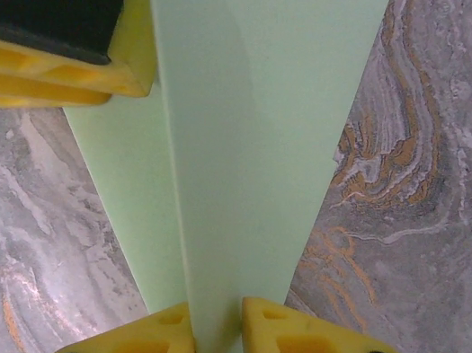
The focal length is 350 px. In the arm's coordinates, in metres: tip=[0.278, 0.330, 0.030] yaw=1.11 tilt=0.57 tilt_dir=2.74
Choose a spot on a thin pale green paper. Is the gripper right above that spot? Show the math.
Thin pale green paper: pixel (263, 48)
Where the gripper would land: (223, 316)
Gap right in the picture ≈ 0.013 m
Gap up in the picture ≈ 0.077 m
Picture right, in the arm's axes = (cos(yaw), sin(yaw)) = (cos(1.11), sin(1.11)) = (0.445, 0.896)
Picture up, in the arm's axes = (-sin(yaw), cos(yaw)) = (-0.896, 0.445)
Move = gap right × picture right + gap up × picture up = 0.013 × (0.445, 0.896) + 0.077 × (-0.896, 0.445) = (-0.063, 0.046) m
Goal = tip + move = (0.278, 0.330) + (-0.063, 0.046) = (0.215, 0.376) m
Distance to move = √((-0.063)² + 0.046²) = 0.078 m
Lined up (within 0.02 m)? 0.078 ≥ 0.02, so no
